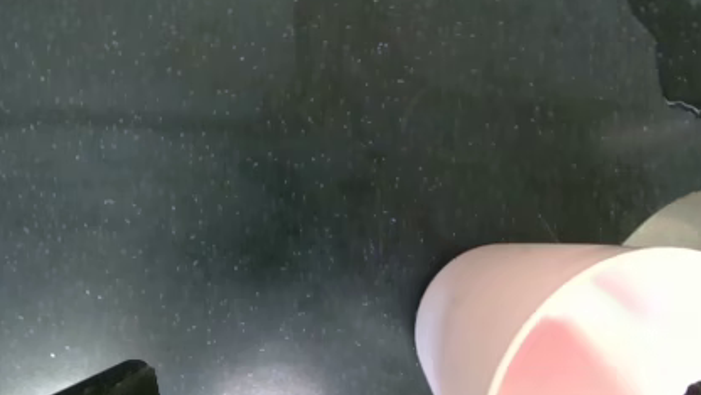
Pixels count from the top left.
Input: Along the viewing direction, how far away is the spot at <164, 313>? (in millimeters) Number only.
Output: 175
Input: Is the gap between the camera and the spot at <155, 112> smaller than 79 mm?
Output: no
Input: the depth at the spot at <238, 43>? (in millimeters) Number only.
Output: 179
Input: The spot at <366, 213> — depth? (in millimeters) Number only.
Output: 187
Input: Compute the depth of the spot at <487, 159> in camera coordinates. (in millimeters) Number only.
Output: 196
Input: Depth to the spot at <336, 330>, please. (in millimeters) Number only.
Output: 187
